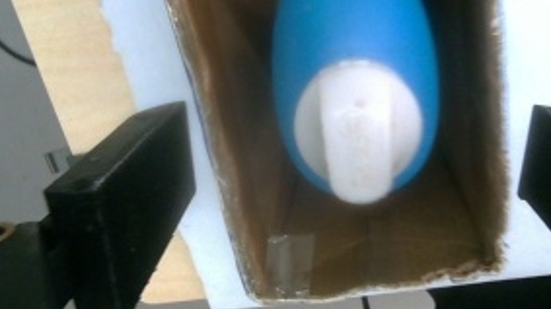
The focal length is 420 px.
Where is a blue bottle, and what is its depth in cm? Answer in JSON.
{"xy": [353, 53], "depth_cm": 11.5}
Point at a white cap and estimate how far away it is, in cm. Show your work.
Position in the image: (357, 127)
Edges: (312, 80), (401, 169)
Span in pixels = sqrt((401 - 312)^2 + (169 - 80)^2) = 126 px
Physical span: about 3.1 cm
Distance = focal length * physical span / span in pixels = 420 * 3.1 / 126 = 10.3 cm
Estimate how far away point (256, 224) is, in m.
0.168
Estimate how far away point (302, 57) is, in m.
0.121
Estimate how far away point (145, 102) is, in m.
0.330
